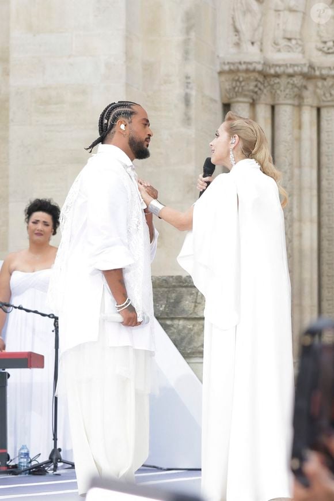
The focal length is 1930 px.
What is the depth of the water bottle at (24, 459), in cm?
1161.7
